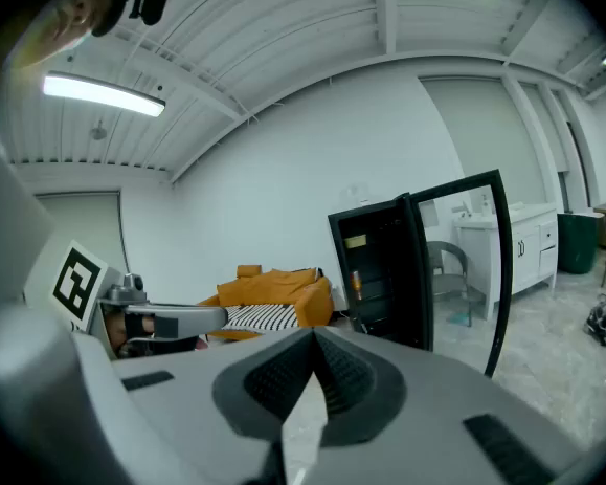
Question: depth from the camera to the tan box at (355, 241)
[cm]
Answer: Its depth is about 71.7 centimetres.

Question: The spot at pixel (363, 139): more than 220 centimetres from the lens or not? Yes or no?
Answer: no

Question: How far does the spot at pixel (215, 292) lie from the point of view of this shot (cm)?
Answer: Close to 231.5 centimetres.

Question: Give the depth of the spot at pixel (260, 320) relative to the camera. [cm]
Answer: I'd estimate 132.4 centimetres.

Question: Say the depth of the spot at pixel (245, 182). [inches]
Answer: The spot at pixel (245, 182) sits about 76.1 inches away.

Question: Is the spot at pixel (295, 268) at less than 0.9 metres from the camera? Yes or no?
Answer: no

